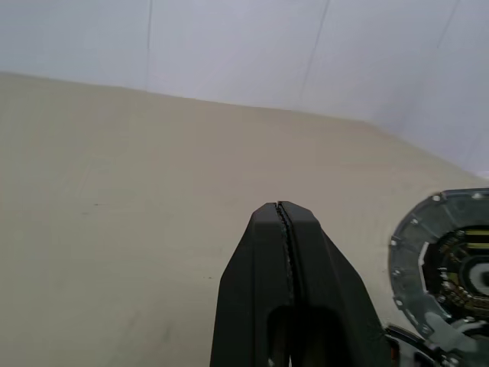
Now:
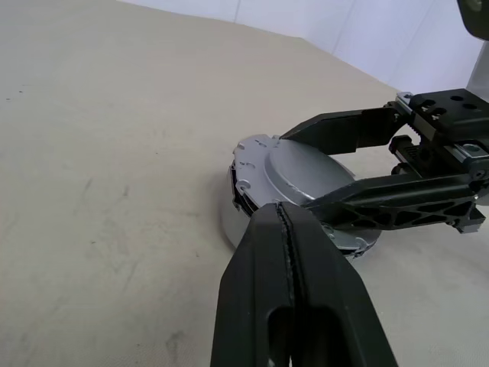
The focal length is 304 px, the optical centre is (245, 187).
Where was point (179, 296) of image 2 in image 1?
out of view
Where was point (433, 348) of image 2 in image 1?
out of view
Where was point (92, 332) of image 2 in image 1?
out of view
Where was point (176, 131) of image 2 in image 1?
hidden
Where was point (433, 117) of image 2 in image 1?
out of view
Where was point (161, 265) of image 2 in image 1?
out of view
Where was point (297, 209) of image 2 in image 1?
on the gripper
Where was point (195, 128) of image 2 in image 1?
hidden
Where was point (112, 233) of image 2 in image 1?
out of view
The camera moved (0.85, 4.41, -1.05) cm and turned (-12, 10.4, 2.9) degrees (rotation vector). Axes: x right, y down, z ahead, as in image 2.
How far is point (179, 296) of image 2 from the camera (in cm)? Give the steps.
In image 1: out of view, so can't triangulate
Depth by eye: about 13.5 cm
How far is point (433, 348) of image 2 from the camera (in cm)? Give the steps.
In image 1: out of view, so can't triangulate
Depth by eye: about 15.3 cm
